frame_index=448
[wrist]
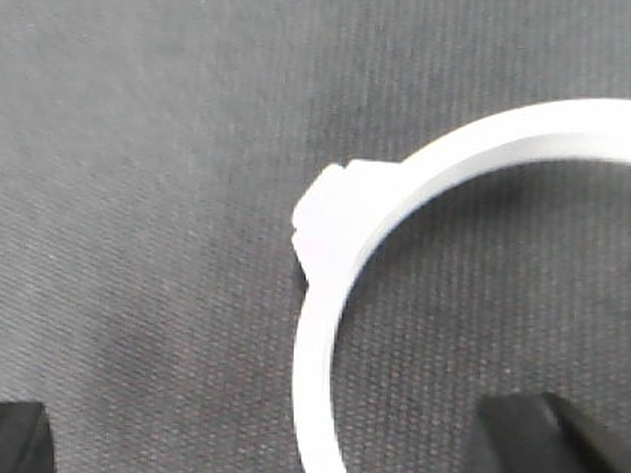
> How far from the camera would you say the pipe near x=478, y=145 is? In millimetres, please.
155 mm.
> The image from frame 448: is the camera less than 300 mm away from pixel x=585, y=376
Yes.
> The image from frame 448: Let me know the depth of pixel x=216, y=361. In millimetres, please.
192 mm.
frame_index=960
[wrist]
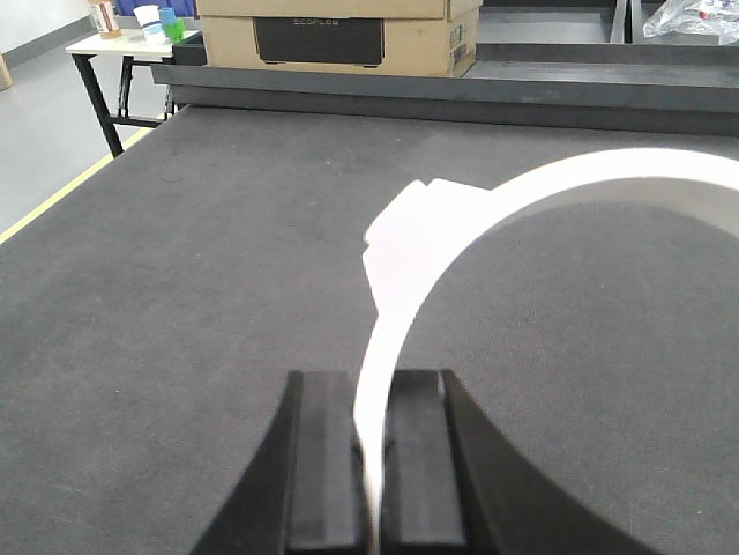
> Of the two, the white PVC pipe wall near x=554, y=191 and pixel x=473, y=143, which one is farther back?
Pixel x=473, y=143.
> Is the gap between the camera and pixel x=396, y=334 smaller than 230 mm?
Yes.
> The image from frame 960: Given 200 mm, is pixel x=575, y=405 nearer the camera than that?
No.
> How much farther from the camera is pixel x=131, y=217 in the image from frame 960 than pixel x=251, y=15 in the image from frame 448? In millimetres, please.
655 mm.
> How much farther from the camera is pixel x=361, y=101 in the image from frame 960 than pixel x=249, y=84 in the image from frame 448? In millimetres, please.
871 mm.
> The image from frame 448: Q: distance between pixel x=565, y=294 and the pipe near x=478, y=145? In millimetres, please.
48 mm.
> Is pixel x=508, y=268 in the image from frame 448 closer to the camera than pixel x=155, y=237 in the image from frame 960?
Yes.
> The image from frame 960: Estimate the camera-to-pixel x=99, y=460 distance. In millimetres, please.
514 mm.
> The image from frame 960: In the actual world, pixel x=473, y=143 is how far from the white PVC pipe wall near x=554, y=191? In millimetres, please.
868 mm.
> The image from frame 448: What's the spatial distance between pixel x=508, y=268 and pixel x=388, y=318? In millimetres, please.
31 mm.
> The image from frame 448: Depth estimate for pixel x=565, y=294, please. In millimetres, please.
181 mm.
